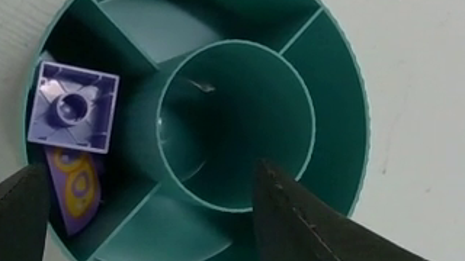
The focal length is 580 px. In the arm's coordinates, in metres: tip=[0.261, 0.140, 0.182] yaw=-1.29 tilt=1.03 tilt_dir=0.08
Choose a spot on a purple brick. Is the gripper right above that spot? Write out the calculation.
Purple brick: at (74, 97)
Going straight down, the gripper lands at: (81, 175)
Offset right in the picture ≈ -0.007 m
Offset up in the picture ≈ 0.029 m
Picture right, in the arm's axes = (cos(yaw), sin(yaw)) = (cos(-1.29), sin(-1.29)) = (0.277, -0.961)
Picture up, in the arm's axes = (-sin(yaw), cos(yaw)) = (0.961, 0.277)
Move = offset right × picture right + offset up × picture up = -0.007 × (0.277, -0.961) + 0.029 × (0.961, 0.277) = (0.026, 0.015) m
Target = tip + move = (0.261, 0.140) + (0.026, 0.015) = (0.287, 0.155) m
Length of the move = √(0.026² + 0.015²) = 0.030 m
Lined up (within 0.02 m)? 0.030 ≥ 0.02, so no
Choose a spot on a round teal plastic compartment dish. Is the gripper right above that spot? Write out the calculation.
Round teal plastic compartment dish: at (240, 74)
Going straight down, the gripper lands at: (81, 175)
Offset right in the picture ≈ 0.059 m
Offset up in the picture ≈ 0.040 m
Picture right, in the arm's axes = (cos(yaw), sin(yaw)) = (cos(-1.29), sin(-1.29)) = (0.277, -0.961)
Picture up, in the arm's axes = (-sin(yaw), cos(yaw)) = (0.961, 0.277)
Move = offset right × picture right + offset up × picture up = 0.059 × (0.277, -0.961) + 0.040 × (0.961, 0.277) = (0.055, -0.046) m
Target = tip + move = (0.261, 0.140) + (0.055, -0.046) = (0.316, 0.094) m
Length of the move = √(0.055² + (-0.046)²) = 0.072 m
Lined up (within 0.02 m)? 0.072 ≥ 0.02, so no
